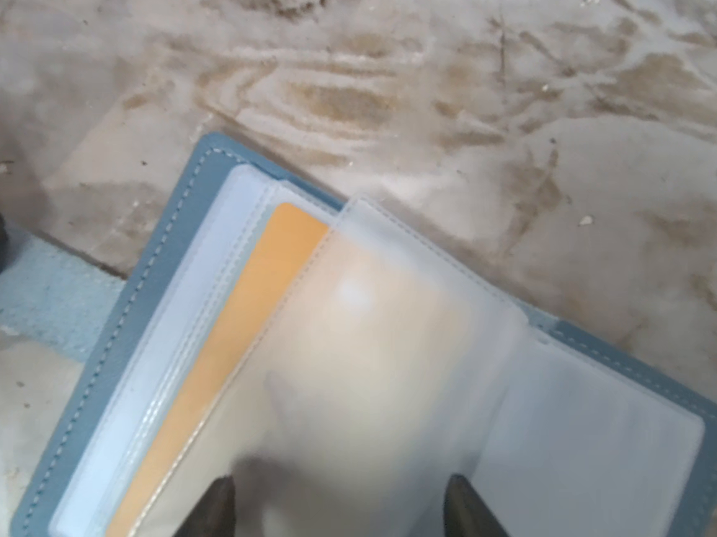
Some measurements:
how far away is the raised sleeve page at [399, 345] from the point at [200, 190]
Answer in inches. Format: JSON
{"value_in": 2}
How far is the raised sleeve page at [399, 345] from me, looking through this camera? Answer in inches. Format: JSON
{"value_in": 4}
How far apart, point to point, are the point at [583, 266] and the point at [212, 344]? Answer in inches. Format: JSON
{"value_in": 4}
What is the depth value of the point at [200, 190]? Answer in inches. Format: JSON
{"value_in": 4}
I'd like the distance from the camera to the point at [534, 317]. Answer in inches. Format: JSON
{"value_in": 4}
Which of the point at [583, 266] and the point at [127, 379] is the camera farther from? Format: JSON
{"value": "point at [583, 266]"}
